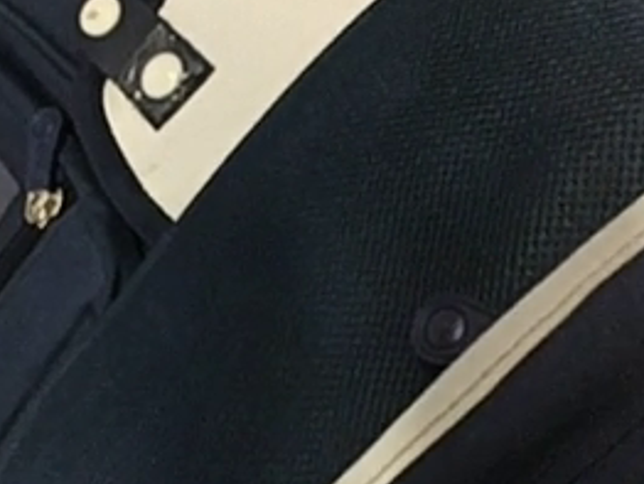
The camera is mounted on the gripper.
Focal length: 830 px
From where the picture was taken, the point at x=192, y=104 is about 8.8 inches away.
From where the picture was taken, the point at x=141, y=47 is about 9.4 inches away.
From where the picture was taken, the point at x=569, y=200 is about 6.0 inches away.
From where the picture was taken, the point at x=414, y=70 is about 7.1 inches away.
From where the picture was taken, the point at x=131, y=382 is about 7.8 inches away.
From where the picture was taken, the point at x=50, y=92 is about 10.1 inches away.
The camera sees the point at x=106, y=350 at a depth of 8.1 inches.
